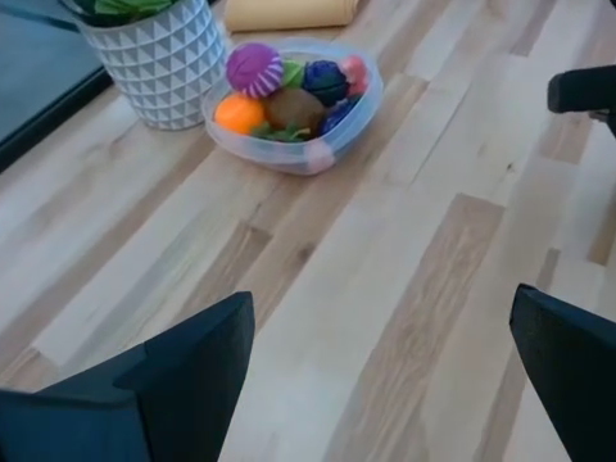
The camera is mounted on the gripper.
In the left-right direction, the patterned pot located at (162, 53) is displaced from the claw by 19.3 centimeters to the left.
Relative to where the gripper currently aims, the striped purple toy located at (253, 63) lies 9.6 centimeters to the left and 7.5 centimeters up.
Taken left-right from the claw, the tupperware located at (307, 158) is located 4.3 centimeters to the left.
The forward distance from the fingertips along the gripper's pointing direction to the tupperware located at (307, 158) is 29.3 centimeters.
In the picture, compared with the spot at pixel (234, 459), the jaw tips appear higher.
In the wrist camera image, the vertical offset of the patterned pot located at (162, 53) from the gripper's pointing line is 8.6 centimeters up.
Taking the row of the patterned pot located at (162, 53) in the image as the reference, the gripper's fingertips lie below it.
